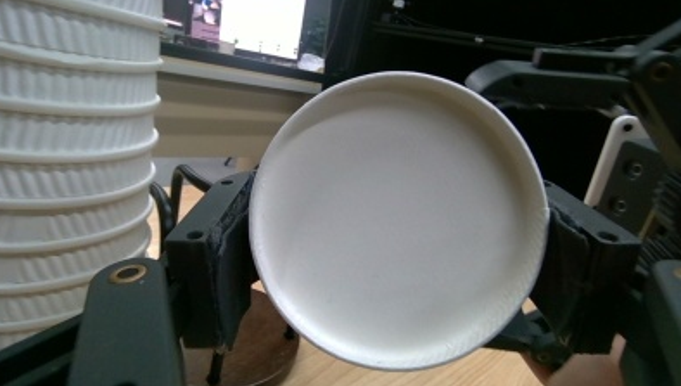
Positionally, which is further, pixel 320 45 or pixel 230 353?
pixel 320 45

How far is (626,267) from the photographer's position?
0.069m

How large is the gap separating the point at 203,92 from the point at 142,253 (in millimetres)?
1577

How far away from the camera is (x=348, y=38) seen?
1.570 meters

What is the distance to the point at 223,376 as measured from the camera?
0.761ft

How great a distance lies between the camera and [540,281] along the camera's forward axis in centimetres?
8.8

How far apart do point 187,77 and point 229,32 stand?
0.565 meters

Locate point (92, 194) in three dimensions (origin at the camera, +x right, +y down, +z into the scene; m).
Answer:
(-0.086, 0.001, 0.130)

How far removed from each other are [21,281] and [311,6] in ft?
7.713

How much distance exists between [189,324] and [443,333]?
54 millimetres

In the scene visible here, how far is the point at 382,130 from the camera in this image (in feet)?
0.287

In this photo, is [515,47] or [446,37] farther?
[446,37]

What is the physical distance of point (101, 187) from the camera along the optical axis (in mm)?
132

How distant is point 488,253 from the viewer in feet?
0.282

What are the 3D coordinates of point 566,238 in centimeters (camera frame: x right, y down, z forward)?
(4.6, 0.9, 7.7)

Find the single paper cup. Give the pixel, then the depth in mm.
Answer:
(400, 218), 87 mm

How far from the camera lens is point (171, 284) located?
7.3 cm

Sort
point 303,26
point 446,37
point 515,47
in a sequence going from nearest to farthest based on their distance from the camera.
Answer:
point 515,47, point 446,37, point 303,26
